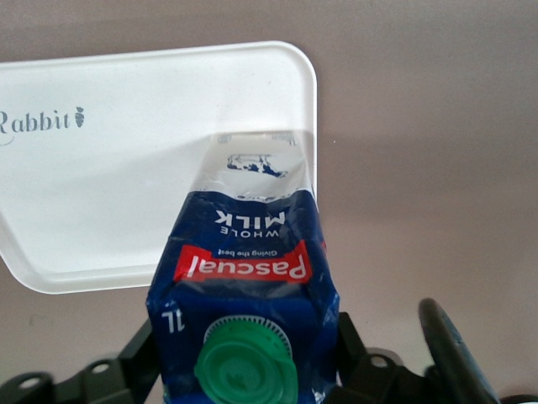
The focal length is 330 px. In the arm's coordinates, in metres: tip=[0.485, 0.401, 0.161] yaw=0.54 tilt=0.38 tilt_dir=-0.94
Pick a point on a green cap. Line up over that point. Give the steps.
Green cap: pixel (245, 366)
Going straight down, the gripper lands at: (251, 187)
Offset right in the image ≈ 0.000 m
Offset up in the image ≈ 0.028 m (measured in the arm's xy plane; from this camera angle, the point appears below the landing spot)
Image right, in the arm's axes = (cos(yaw), sin(yaw)) = (cos(0.54), sin(0.54)) = (0.858, 0.514)
Image up, in the arm's axes = (-sin(yaw), cos(yaw)) = (-0.514, 0.858)
Move = offset right × image right + offset up × image up = 0.000 × (0.858, 0.514) + 0.028 × (-0.514, 0.858) = (-0.014, 0.024) m
New position = tip + move = (0.485, 0.401) + (-0.014, 0.024) = (0.471, 0.425) m
Distance to move = √((-0.014)² + 0.024²) = 0.028 m
Already lined up (within 0.02 m)? 0.028 ≥ 0.02, so no
